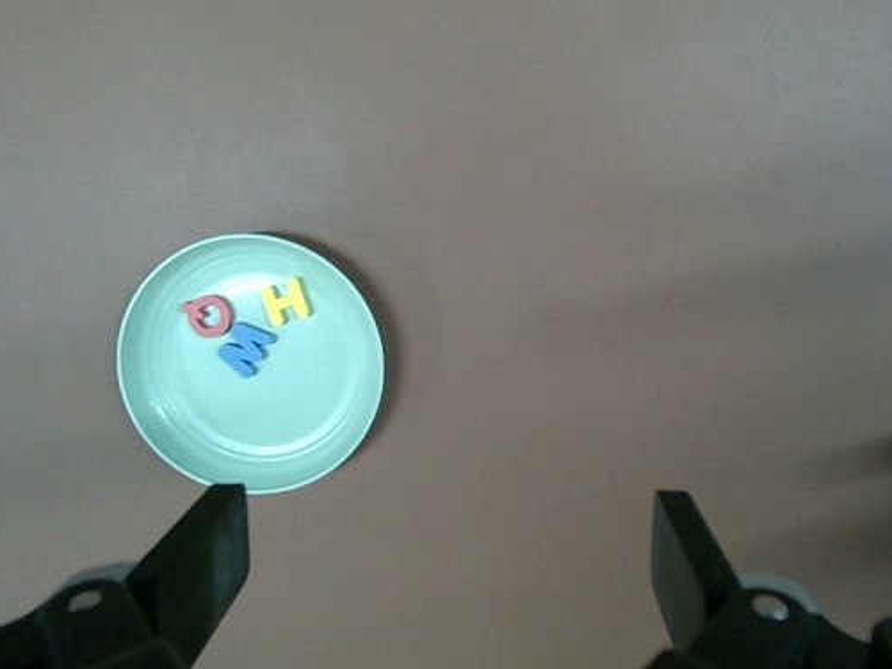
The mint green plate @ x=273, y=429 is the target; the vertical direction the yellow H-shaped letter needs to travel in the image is down.
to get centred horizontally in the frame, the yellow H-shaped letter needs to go right.
